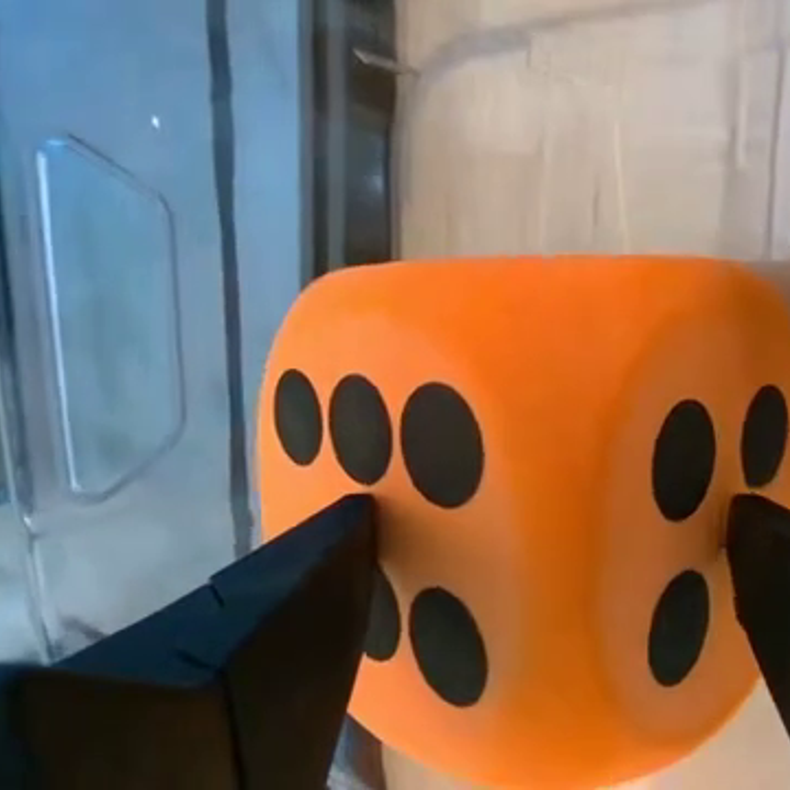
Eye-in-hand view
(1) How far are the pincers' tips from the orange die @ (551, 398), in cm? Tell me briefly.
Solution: Measured from the fingertips, the orange die @ (551, 398) is 2.8 centimeters away.
